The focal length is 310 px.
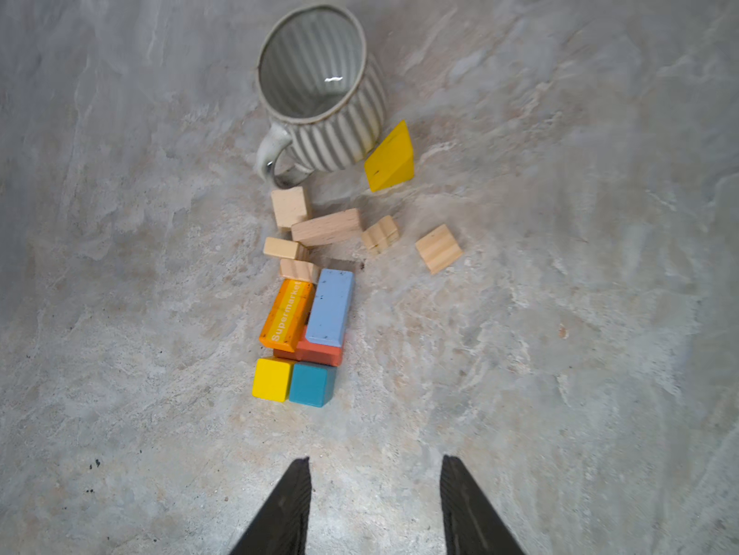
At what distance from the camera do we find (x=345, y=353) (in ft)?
0.916

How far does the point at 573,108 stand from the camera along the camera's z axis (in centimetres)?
27.8

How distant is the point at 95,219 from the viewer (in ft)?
1.129

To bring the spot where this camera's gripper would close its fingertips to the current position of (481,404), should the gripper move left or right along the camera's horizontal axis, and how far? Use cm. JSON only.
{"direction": "right", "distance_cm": 9.4}

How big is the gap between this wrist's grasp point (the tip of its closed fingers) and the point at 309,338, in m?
0.174

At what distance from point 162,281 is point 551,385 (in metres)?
0.375

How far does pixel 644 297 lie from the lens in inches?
9.69

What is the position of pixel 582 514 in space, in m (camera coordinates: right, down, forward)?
(0.168, 0.174, 0.230)

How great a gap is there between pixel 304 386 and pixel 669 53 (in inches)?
15.77

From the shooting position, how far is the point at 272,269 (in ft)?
0.993

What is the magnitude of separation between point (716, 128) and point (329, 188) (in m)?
0.324

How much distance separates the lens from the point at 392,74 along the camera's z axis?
31.1 cm

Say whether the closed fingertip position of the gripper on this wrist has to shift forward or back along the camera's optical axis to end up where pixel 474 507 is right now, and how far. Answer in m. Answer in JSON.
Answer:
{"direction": "back", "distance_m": 0.023}

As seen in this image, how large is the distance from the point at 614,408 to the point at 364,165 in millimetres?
287

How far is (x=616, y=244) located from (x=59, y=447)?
558 mm

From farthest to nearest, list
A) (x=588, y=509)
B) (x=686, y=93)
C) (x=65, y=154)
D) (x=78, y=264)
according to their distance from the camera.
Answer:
(x=65, y=154)
(x=78, y=264)
(x=686, y=93)
(x=588, y=509)

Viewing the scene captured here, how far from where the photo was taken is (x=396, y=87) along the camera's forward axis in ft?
1.011

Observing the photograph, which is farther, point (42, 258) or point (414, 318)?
point (42, 258)

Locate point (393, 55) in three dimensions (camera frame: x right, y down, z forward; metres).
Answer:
(0.023, -0.198, 0.313)

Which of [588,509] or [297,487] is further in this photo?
[588,509]

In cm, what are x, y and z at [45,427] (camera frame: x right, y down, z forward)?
(-33.7, 14.5, 31.9)

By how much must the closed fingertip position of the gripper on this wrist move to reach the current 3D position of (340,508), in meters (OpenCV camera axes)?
(-0.025, 0.132, 0.169)

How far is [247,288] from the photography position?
30.4cm

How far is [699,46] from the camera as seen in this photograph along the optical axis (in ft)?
0.880

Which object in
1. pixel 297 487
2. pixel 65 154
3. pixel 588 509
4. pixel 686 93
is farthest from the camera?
pixel 65 154

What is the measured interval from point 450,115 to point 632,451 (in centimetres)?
30.2

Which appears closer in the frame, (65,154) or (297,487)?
(297,487)
